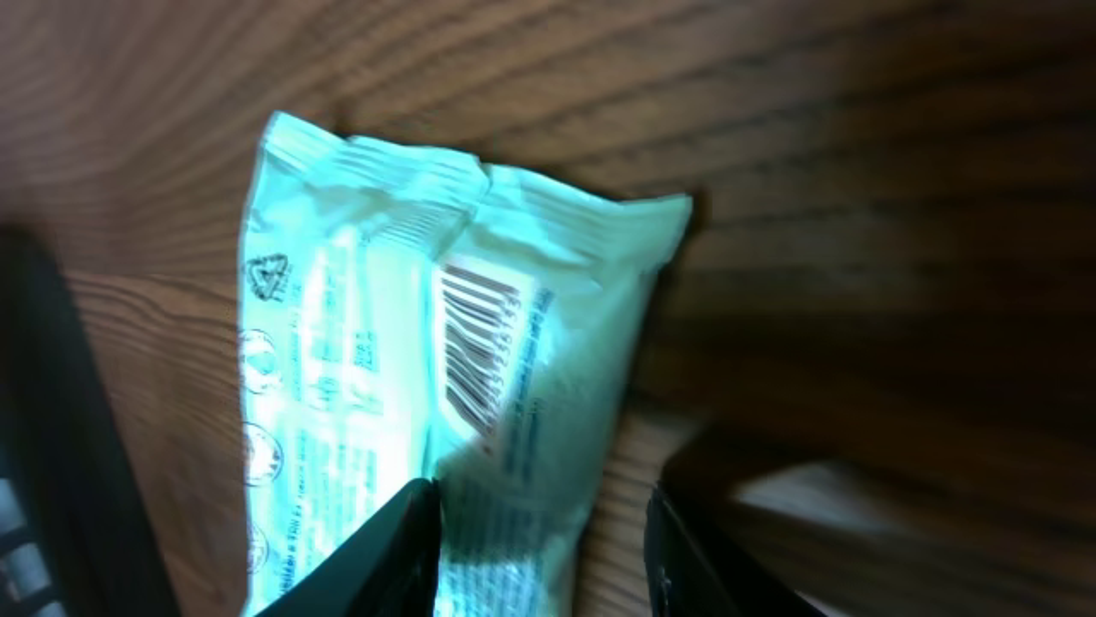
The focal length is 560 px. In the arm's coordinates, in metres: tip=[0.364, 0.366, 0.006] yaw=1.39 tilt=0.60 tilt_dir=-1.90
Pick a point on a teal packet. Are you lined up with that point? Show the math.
Teal packet: pixel (447, 276)
Spot straight below the gripper: (541, 510)
Error right in the image ~ -0.009 m
Error up in the image ~ 0.043 m
Image right, in the arm's axes = (cos(yaw), sin(yaw)) = (cos(1.39), sin(1.39)) = (0.180, 0.984)
Image up, in the arm's axes = (-sin(yaw), cos(yaw)) = (-0.984, 0.180)
Move = error right * image right + error up * image up = -0.009 * (0.180, 0.984) + 0.043 * (-0.984, 0.180) = (-0.044, -0.001) m
Goal = tip + move = (0.364, 0.366) + (-0.044, -0.001) = (0.320, 0.365) m
Length of the move = sqrt((-0.044)**2 + (-0.001)**2) = 0.044 m
Lined up (within 0.02 m)? 0.044 >= 0.02, so no
